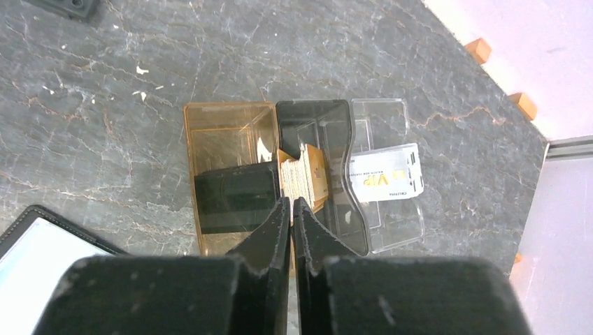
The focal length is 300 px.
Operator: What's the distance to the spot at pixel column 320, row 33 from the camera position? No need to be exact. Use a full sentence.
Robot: The range from the camera to the spot at pixel column 320, row 33 is 38 centimetres.
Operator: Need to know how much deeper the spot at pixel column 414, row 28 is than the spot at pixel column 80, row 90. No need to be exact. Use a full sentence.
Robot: The offset in depth of the spot at pixel column 414, row 28 relative to the spot at pixel column 80, row 90 is 18 centimetres.
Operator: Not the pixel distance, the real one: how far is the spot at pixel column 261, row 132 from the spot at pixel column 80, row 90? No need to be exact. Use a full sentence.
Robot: The distance from the spot at pixel column 261, row 132 to the spot at pixel column 80, row 90 is 17 centimetres.
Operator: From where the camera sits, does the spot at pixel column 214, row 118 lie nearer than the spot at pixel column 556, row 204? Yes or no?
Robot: yes
